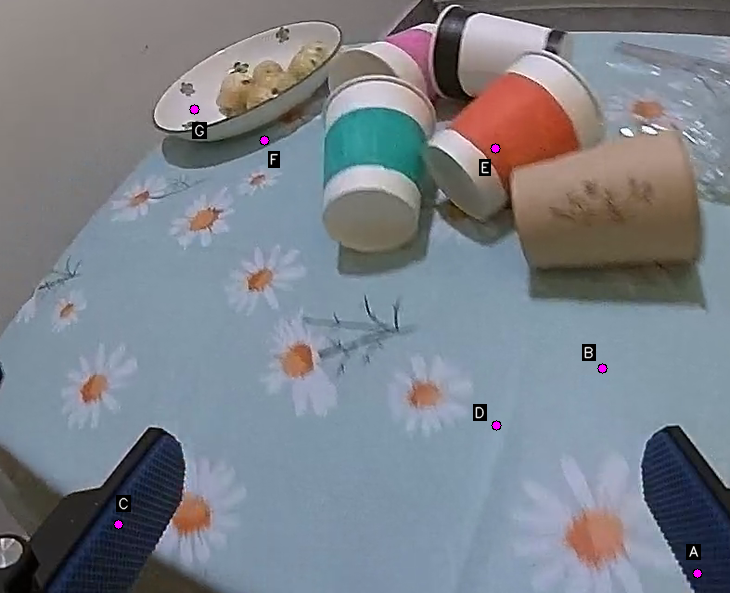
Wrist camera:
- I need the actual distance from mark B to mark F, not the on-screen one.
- about 0.358 m
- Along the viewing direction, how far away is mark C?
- about 0.087 m
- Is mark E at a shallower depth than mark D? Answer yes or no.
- no
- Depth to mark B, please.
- about 0.240 m
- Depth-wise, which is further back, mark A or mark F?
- mark F
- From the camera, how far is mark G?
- about 0.568 m
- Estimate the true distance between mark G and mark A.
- about 0.599 m
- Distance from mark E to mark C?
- about 0.263 m
